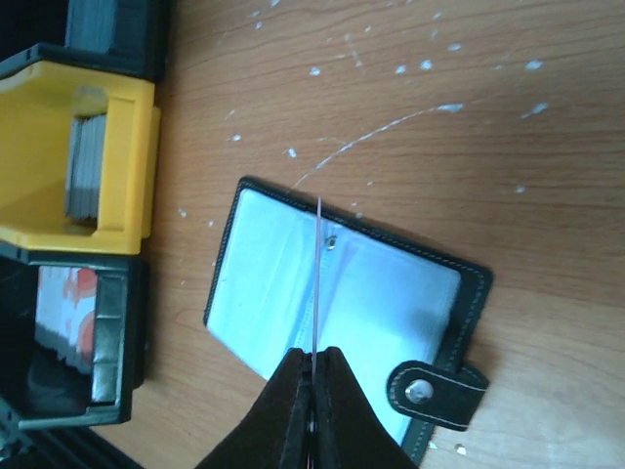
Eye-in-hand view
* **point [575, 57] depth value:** 143 mm
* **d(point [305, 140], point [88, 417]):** 237 mm
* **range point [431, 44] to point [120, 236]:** 223 mm
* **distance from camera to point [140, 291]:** 279 mm
